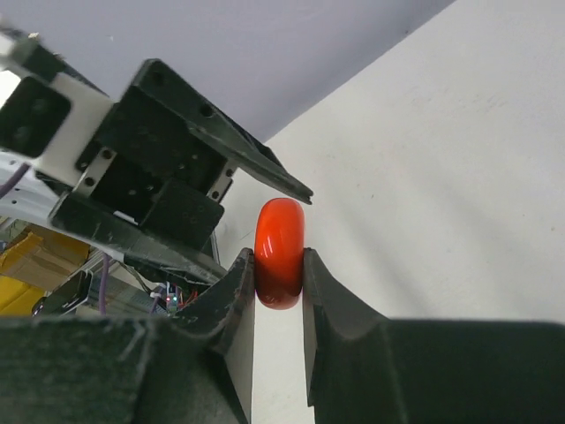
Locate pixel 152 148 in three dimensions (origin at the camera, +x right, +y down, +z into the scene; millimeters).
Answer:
(-85, -42, 220)

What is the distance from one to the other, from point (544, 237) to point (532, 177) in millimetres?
75

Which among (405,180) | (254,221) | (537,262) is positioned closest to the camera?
(537,262)

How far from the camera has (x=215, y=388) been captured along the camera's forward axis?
6.2 cm

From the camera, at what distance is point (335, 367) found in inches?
2.56

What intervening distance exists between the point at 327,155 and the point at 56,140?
447 millimetres

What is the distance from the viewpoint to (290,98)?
0.76 metres

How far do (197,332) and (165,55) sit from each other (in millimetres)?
687

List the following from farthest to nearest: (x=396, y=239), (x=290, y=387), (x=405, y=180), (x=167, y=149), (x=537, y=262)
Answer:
(x=405, y=180), (x=396, y=239), (x=290, y=387), (x=537, y=262), (x=167, y=149)

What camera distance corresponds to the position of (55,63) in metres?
0.18

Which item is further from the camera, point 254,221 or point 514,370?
point 254,221

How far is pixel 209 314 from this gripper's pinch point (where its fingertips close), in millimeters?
72

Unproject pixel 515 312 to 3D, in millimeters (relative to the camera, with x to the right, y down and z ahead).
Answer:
(216, 91, 317)

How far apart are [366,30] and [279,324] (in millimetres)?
607

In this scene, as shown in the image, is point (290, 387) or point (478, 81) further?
point (478, 81)

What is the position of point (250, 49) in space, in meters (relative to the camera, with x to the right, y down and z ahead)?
(-0.066, -0.323, 0.668)

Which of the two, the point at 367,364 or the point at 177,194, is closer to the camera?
the point at 367,364

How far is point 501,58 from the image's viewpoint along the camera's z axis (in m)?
0.49

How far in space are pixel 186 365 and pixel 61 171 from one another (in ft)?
0.64

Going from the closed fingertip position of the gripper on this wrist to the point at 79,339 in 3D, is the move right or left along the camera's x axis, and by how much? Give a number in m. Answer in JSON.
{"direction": "left", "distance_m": 0.018}

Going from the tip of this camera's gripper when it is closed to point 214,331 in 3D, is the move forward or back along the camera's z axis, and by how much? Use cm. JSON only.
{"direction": "back", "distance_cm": 8.5}

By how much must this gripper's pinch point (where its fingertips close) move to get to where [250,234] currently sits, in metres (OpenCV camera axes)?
(-0.055, 0.016, 0.434)

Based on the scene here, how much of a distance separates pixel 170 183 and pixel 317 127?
46.3 cm

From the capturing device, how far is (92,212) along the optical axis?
19.6cm

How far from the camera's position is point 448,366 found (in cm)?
3.1

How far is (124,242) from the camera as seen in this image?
7.83 inches

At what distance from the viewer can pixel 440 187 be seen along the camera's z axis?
431 mm
